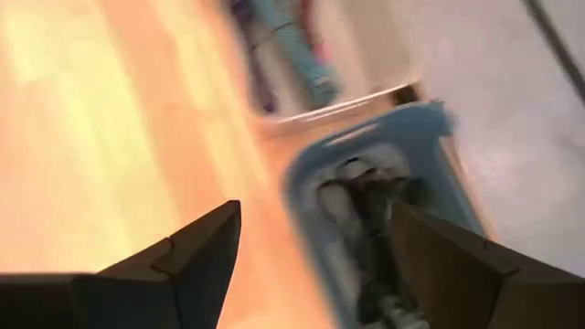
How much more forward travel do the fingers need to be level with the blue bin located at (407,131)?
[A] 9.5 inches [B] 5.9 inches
[B]
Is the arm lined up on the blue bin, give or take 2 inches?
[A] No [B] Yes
[A]
